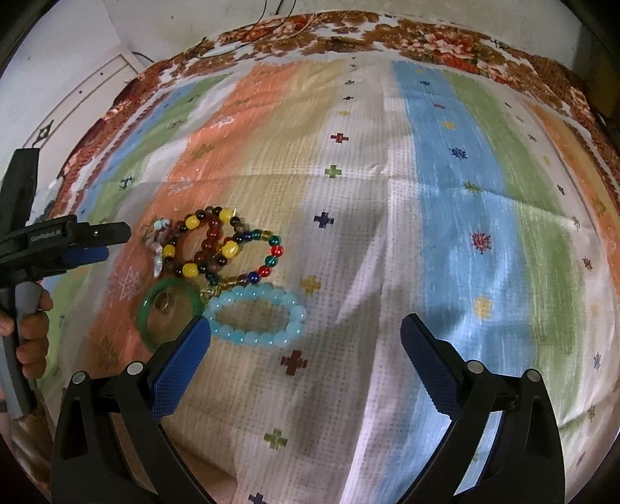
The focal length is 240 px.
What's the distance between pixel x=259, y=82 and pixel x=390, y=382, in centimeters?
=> 51.1
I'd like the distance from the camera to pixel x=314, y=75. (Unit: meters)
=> 0.361
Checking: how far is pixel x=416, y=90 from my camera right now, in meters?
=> 0.299
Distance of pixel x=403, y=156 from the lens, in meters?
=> 0.220
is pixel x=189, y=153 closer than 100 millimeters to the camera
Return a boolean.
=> false
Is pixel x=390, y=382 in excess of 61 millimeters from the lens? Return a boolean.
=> true
